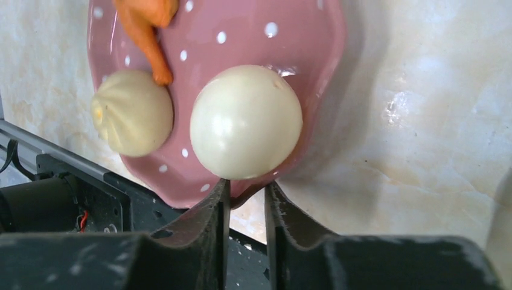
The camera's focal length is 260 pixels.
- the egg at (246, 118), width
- A grasp on the egg at (246, 118) requires a jaw opening of about 0.049 m.
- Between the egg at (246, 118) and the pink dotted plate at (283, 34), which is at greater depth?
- Of the egg at (246, 118) and the pink dotted plate at (283, 34), the more distant from the viewpoint is the pink dotted plate.
